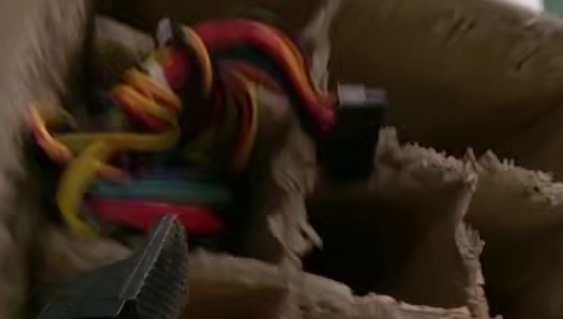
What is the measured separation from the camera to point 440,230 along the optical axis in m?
0.293

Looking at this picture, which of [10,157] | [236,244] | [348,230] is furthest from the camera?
[348,230]

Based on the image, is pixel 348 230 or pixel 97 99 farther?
pixel 348 230

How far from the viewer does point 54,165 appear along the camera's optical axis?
0.732ft

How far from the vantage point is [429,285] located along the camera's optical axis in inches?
11.41

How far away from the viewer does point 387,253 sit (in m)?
0.332

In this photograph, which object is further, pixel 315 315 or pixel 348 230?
pixel 348 230

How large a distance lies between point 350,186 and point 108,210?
12.0 centimetres

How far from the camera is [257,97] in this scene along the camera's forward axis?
0.263m

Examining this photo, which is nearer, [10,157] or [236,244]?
[10,157]

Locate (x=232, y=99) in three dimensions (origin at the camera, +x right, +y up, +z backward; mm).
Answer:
(-20, 26, -265)

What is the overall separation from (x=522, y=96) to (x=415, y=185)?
12.4 centimetres

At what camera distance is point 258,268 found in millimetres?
227

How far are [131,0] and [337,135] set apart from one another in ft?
0.447

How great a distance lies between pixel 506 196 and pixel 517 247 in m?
0.063

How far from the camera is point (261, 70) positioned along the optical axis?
262 mm

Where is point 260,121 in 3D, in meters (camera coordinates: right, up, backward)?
(-0.009, 0.016, -0.269)

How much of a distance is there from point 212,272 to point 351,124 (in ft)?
0.273

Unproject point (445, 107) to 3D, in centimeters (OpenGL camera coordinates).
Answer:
(10.8, 3.4, -38.9)

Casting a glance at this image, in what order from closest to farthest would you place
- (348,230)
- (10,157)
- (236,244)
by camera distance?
(10,157)
(236,244)
(348,230)

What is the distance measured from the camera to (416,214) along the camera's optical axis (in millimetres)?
312

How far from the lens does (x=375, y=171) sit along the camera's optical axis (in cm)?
29.1

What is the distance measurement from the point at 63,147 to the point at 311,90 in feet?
0.334
